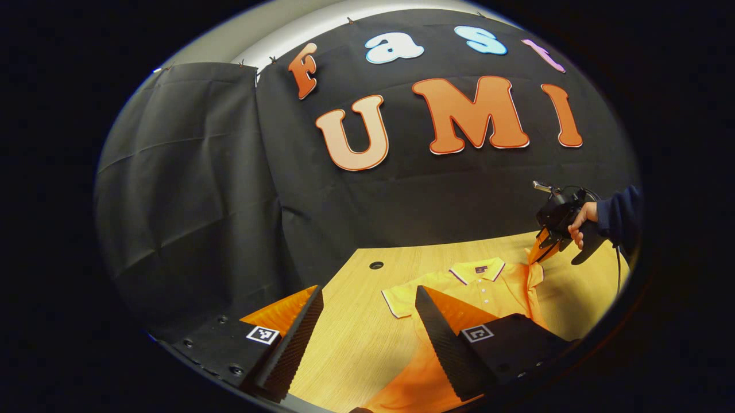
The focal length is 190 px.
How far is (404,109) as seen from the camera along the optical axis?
545mm

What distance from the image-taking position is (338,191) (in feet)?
2.487

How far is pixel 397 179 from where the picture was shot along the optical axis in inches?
25.87

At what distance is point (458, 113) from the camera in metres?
0.482

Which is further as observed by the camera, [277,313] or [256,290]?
[256,290]

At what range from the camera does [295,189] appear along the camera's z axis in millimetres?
829

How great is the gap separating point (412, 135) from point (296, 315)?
25.28 inches

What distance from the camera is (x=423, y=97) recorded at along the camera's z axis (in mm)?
505

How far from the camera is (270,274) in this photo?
2.481ft

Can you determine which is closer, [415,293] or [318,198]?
[415,293]

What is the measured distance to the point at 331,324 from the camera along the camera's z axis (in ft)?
1.292

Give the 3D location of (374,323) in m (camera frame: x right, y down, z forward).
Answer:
(0.018, 0.321, 0.381)

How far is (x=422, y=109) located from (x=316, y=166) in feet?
1.630

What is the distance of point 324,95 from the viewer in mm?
613

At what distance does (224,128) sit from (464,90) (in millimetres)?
1083

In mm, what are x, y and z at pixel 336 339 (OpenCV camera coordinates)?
(-73, 354, 338)

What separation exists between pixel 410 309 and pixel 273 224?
2.441ft

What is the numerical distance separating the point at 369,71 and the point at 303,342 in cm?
83.1

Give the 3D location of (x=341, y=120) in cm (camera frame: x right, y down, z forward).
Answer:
(-9.8, -40.3, 63.4)

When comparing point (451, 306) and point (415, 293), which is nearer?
point (451, 306)

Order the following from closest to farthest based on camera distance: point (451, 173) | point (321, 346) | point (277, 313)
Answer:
1. point (277, 313)
2. point (321, 346)
3. point (451, 173)

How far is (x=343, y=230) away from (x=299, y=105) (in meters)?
0.698

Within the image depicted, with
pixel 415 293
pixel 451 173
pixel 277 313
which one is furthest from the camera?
pixel 451 173
